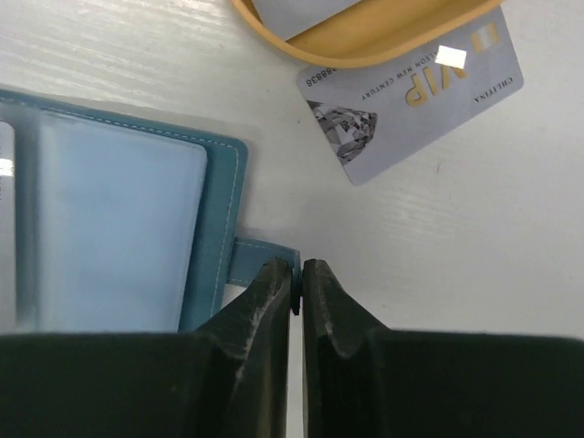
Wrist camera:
### Taking depth into account, what's the distance between the spot at (450, 108) and the spot at (513, 232)?
74 mm

### Taking depth into account, what's the distance between the spot at (231, 29) and the spot at (443, 106)?
92 mm

### Taking depth into account, what's the distance between the spot at (435, 272) and the spot at (419, 264)?
11 mm

### How much distance separates the camera from the spot at (419, 264)?
192 mm

### Along the viewing direction, how far away is the spot at (435, 272)?
195 mm

### Estimate how far from the lens the spot at (513, 232) is.
192 mm

### the spot at (193, 187) further than 300 mm from cam
Write 1 for yes and 0 for no.
0

